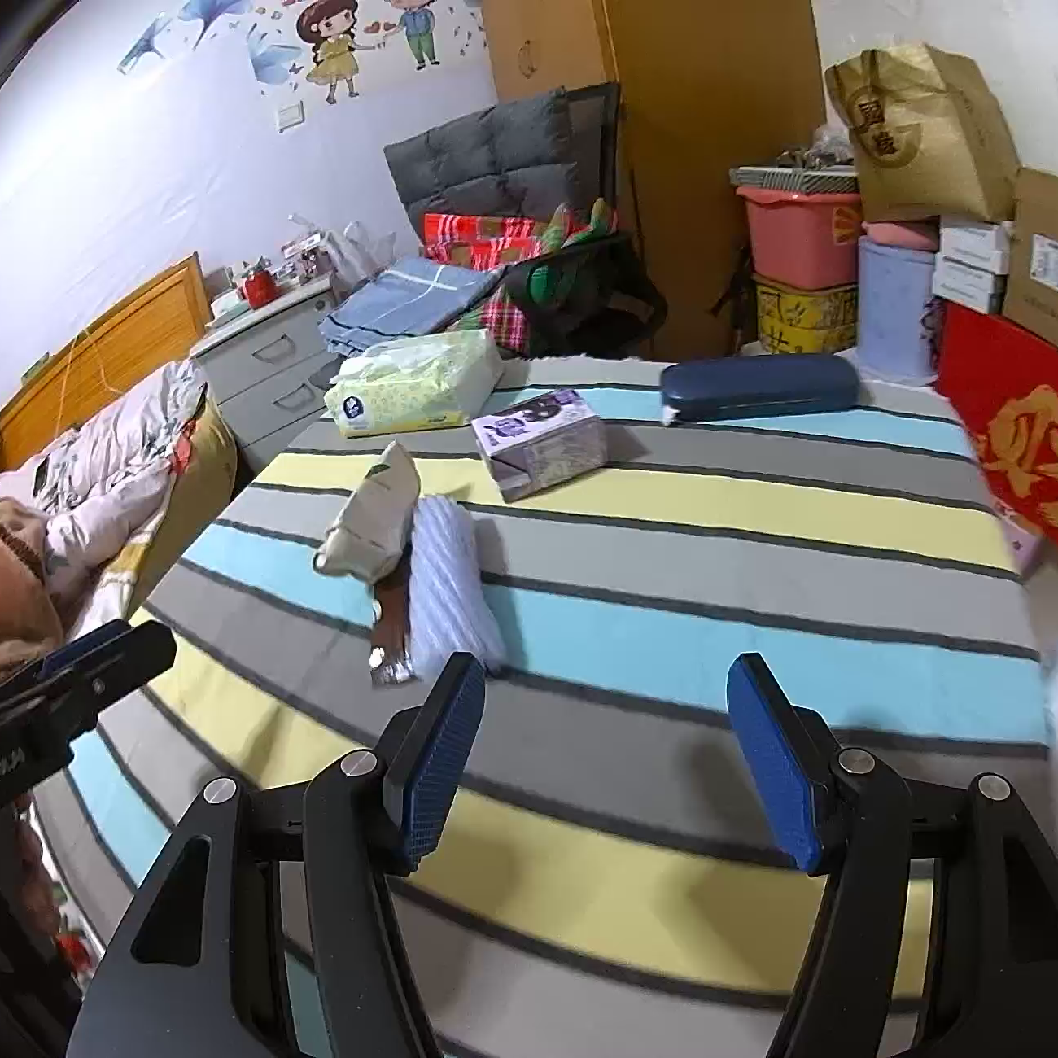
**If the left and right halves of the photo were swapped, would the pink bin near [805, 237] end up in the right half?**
no

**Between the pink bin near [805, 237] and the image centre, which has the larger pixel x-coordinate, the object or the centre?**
the object

